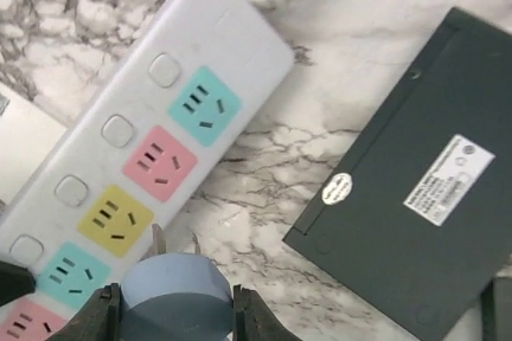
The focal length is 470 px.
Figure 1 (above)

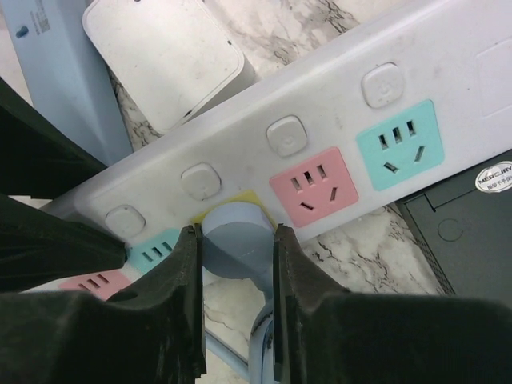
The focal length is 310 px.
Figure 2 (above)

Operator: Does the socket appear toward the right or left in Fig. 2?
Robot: right
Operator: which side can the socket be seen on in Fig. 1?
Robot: left
